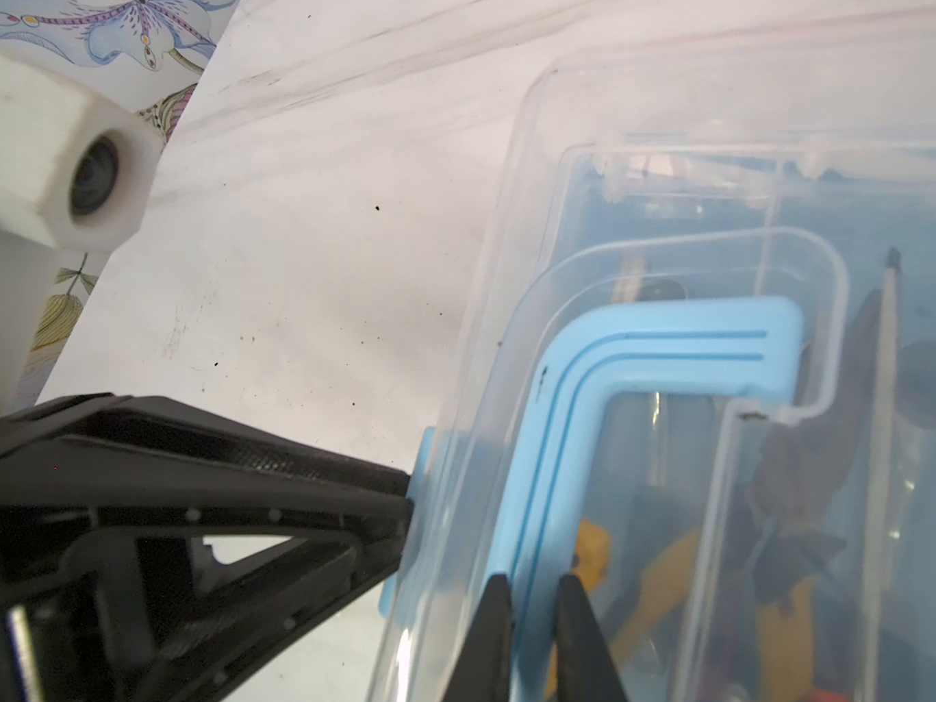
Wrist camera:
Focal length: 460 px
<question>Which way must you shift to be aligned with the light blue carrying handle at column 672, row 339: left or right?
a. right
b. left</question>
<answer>a. right</answer>
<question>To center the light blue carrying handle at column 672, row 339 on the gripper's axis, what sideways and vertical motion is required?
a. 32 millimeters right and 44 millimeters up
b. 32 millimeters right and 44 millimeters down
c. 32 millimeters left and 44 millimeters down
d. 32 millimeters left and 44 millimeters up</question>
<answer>a. 32 millimeters right and 44 millimeters up</answer>
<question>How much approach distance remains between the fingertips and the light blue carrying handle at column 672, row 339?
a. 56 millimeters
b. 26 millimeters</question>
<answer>b. 26 millimeters</answer>
